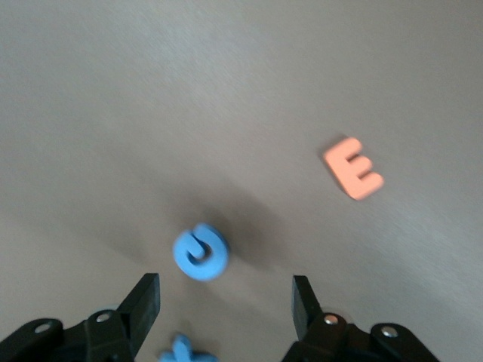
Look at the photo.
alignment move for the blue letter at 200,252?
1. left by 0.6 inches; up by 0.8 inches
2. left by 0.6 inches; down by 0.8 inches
1. left by 0.6 inches; up by 0.8 inches
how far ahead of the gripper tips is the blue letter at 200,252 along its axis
0.5 inches.
